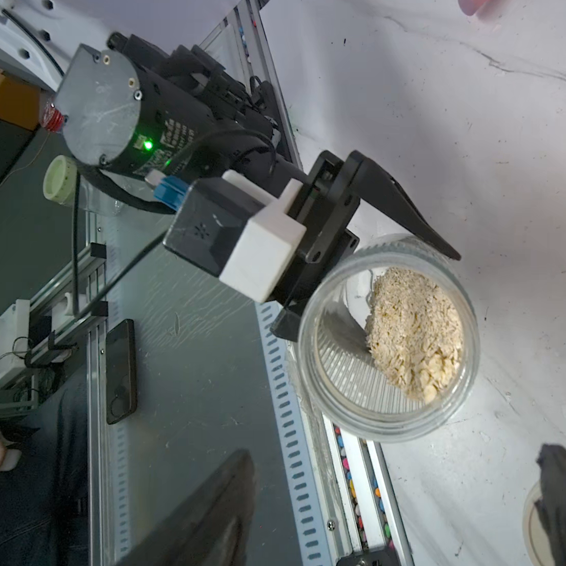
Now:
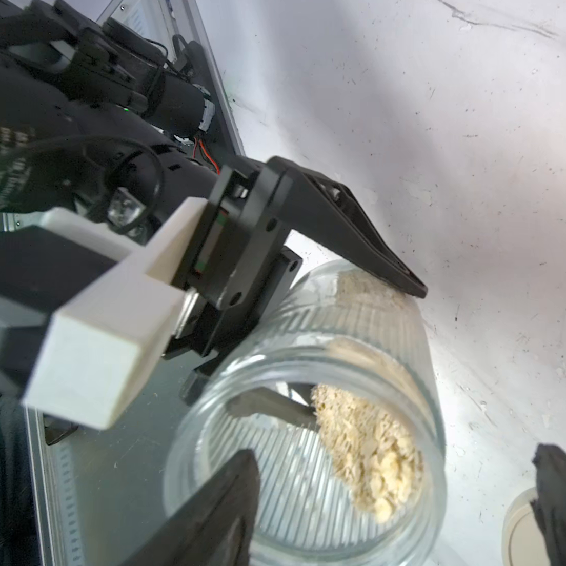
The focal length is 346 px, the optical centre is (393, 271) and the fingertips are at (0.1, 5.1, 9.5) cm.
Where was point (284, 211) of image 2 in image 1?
[361, 187]
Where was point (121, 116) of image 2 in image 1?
[235, 126]
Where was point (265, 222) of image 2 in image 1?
[345, 197]
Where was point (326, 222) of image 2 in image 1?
[389, 197]
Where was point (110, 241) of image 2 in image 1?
[261, 193]
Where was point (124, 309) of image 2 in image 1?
[280, 225]
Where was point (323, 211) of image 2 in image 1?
[388, 189]
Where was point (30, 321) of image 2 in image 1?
[234, 224]
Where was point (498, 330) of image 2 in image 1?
[522, 329]
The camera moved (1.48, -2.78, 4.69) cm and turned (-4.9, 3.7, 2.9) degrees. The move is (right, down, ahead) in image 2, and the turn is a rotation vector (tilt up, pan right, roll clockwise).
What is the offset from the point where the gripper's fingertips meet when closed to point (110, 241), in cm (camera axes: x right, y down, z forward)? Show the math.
In image 1: (261, 193)
Lens distortion: small
With the camera's turn undone = (261, 193) rotated by (4.9, -3.7, -2.9) degrees = (227, 166)
Disparity in x = 227 - 110 = 117 px
Pixels from centre = 227 - 393 = -166 px
Depth = (focal length * move right - pixels from centre * move ahead) / disparity = (346 * 1.48 - (-166) * 4.69) / 117 = (512.08 - (-778.54)) / 117 = 1290.62 / 117 = 11.0 cm
Right of the camera = (x - centre x) * depth / focal length = (110 - 393) * 11.0 / 346 = -9.0 cm
Down from the camera = (y - centre y) * depth / focal length = (241 - 271) * 11.0 / 346 = -1.0 cm
From the fingertips = (right, down, depth) - fingertips = (-9.0, -1.0, 11.0) - (0.1, 5.1, 9.5) = (-9.1, -6.1, 1.5) cm
Between the fingers? no
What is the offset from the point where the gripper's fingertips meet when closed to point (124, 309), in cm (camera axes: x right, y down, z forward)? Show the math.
In image 1: (280, 225)
Lens distortion: small
With the camera's turn undone = (280, 225) rotated by (4.9, -3.7, -2.9) degrees = (250, 200)
Disparity in x = 250 - 124 = 126 px
Pixels from centre = 250 - 393 = -143 px
Depth = (focal length * move right - pixels from centre * move ahead) / disparity = (346 * 1.48 - (-143) * 4.69) / 126 = (512.08 - (-670.67)) / 126 = 1182.75 / 126 = 9.4 cm
Right of the camera = (x - centre x) * depth / focal length = (124 - 393) * 9.4 / 346 = -7.3 cm
Down from the camera = (y - centre y) * depth / focal length = (309 - 271) * 9.4 / 346 = 1.0 cm
From the fingertips = (right, down, depth) - fingertips = (-7.3, 1.0, 9.4) - (0.1, 5.1, 9.5) = (-7.4, -4.1, -0.1) cm
Between the fingers? no
